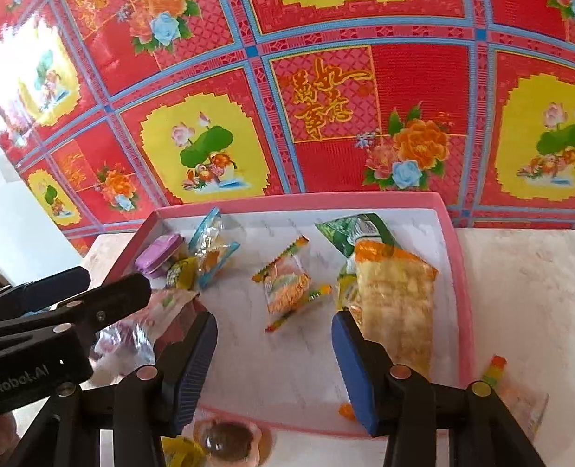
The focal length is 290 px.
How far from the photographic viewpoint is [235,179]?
0.242 m

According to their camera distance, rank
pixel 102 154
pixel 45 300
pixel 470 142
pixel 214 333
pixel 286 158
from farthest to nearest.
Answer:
pixel 102 154
pixel 286 158
pixel 470 142
pixel 45 300
pixel 214 333

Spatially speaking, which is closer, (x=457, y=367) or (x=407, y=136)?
(x=457, y=367)

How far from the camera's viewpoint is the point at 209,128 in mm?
209

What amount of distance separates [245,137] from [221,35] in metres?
0.082

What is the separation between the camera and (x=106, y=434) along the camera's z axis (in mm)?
142

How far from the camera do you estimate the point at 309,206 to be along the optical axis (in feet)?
0.792

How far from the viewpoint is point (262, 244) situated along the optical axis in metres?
0.248

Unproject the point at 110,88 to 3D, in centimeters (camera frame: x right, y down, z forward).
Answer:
(-15.1, -12.8, 18.9)

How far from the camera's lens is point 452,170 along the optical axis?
0.187 metres

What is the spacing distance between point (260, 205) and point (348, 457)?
8.20 inches

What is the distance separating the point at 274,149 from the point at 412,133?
0.104 metres

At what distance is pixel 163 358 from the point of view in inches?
3.11

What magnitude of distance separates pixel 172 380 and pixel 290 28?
0.188m

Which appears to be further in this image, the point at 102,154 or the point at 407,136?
the point at 102,154

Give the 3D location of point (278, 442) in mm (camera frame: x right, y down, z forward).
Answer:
(-4, 118, 130)

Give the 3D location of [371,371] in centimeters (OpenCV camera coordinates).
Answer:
(2.6, 4.1, 7.6)

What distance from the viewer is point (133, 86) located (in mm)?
187

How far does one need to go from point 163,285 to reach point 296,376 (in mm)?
149

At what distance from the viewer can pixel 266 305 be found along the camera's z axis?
20.2 centimetres

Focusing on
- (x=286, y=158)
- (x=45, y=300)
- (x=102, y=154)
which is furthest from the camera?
(x=102, y=154)

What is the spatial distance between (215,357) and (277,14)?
22.8 cm
